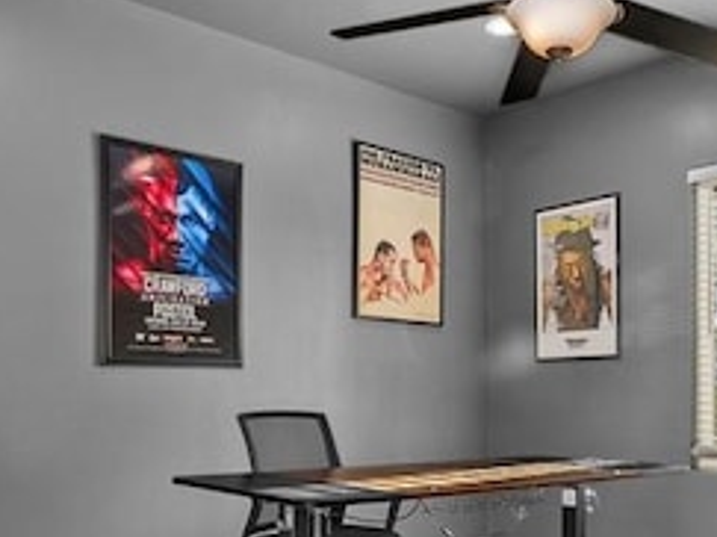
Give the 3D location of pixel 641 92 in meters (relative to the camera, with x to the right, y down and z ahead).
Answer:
(1.40, -0.85, 4.31)

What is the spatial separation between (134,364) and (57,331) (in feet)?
1.08

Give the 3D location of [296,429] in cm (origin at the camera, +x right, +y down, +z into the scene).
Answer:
(-24, 64, 342)

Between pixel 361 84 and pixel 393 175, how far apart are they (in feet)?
1.58

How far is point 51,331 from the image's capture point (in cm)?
346

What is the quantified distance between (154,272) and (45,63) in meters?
0.88

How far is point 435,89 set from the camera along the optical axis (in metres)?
4.75

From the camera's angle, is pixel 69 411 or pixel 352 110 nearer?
pixel 69 411

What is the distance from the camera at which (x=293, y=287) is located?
13.8 feet

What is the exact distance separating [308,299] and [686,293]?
5.90 ft

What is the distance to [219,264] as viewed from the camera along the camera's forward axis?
394cm

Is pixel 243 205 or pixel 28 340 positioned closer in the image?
pixel 28 340

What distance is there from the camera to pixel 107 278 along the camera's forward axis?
11.8 ft

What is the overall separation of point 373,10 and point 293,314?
140 centimetres

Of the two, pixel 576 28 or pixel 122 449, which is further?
pixel 122 449

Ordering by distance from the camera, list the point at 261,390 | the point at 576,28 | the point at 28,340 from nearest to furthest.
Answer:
the point at 576,28 → the point at 28,340 → the point at 261,390

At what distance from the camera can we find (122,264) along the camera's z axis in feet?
12.0

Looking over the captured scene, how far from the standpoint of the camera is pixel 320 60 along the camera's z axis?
440 cm

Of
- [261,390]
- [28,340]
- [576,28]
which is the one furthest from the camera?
[261,390]

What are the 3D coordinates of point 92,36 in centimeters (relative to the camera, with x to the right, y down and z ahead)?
(-103, -90, 370)

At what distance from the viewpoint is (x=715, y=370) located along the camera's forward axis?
3885mm

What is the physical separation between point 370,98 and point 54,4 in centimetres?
160

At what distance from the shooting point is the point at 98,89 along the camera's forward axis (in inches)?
145
